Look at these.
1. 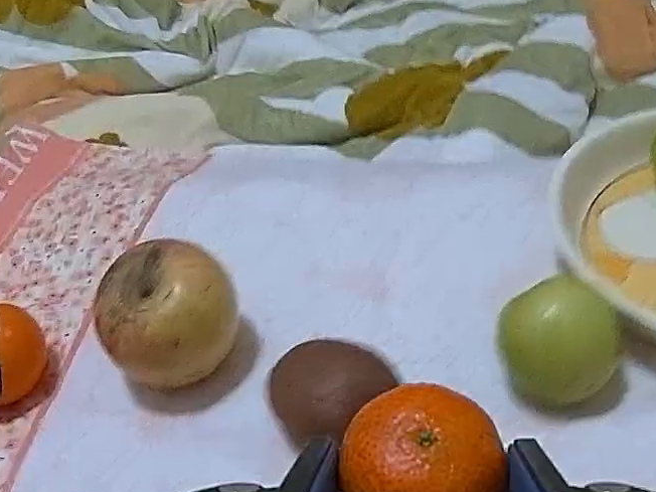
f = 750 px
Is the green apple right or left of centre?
Right
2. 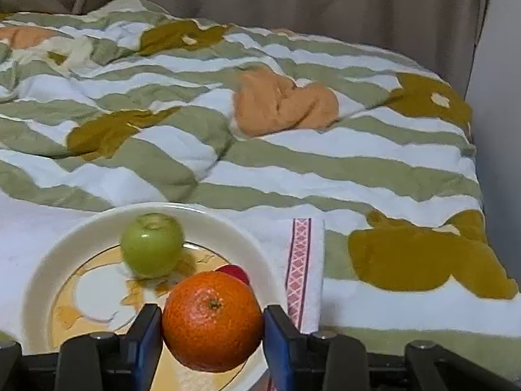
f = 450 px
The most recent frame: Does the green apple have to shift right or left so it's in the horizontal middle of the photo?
Right
